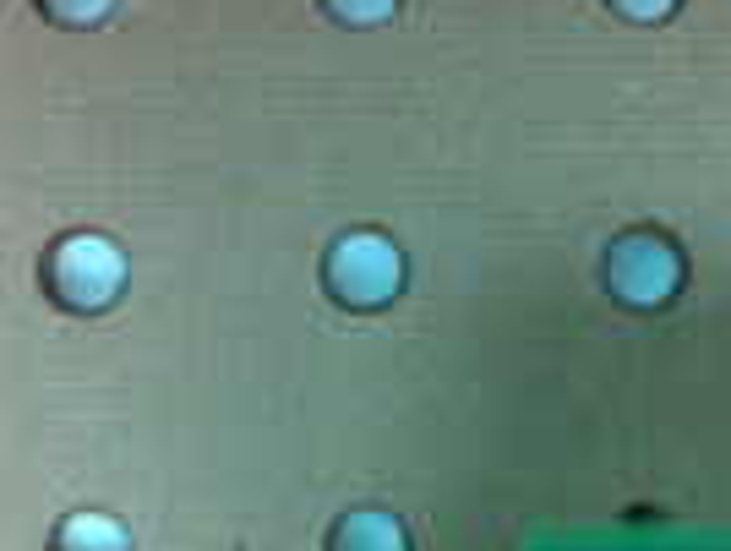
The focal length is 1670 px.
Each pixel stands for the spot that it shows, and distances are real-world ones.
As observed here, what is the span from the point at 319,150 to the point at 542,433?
0.104ft

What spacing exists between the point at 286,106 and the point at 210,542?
0.039 metres

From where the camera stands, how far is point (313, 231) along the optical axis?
0.148 m

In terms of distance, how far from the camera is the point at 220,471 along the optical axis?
0.148m

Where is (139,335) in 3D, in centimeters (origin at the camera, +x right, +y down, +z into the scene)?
(-2.0, 0.5, 14.8)

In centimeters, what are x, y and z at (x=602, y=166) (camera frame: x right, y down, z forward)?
(2.1, -1.0, 14.6)

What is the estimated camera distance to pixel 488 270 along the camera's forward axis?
14.7cm

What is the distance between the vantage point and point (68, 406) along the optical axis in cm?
14.9

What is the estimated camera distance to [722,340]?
14.5cm

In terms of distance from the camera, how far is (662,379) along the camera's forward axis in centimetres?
14.5

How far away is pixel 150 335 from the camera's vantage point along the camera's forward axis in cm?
14.8

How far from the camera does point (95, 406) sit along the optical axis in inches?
5.85

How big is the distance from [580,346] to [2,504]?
53 millimetres

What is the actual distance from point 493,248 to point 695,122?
0.068 ft

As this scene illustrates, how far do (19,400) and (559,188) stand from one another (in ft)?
0.167

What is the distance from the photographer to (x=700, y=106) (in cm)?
14.6

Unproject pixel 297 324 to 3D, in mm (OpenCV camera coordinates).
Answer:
(-6, 4, 148)

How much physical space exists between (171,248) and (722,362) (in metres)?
0.049
